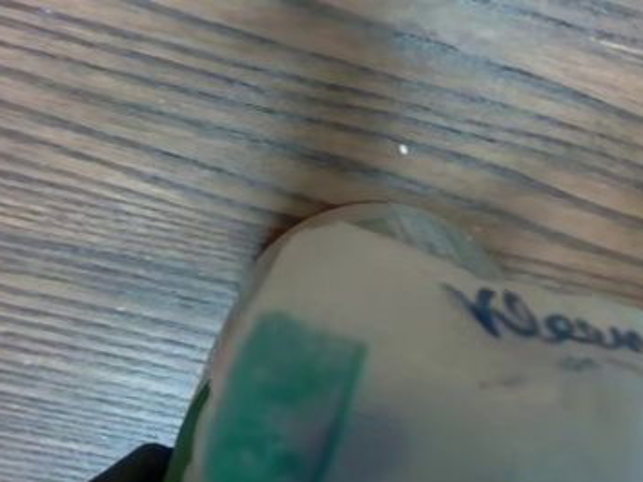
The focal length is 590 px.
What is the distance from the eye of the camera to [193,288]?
0.484 ft

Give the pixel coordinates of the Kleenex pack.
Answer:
(536,451)

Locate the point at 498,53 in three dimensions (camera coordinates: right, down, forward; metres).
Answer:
(0.039, -0.042, 0.130)

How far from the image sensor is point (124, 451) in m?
0.161

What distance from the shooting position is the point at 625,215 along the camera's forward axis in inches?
5.44

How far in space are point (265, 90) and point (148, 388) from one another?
8.1 cm

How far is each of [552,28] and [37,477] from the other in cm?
17.2

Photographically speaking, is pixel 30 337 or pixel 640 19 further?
pixel 30 337

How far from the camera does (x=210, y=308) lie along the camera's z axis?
149 mm

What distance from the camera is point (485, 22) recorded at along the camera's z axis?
12.8 centimetres

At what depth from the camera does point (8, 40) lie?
134mm

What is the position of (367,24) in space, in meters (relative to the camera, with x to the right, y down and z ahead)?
(0.010, -0.047, 0.130)

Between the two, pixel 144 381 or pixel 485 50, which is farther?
pixel 144 381

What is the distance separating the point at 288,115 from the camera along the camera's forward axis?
0.136 metres

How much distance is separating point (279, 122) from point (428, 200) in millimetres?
39

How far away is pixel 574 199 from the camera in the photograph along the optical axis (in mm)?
138

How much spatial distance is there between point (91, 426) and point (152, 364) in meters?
0.025
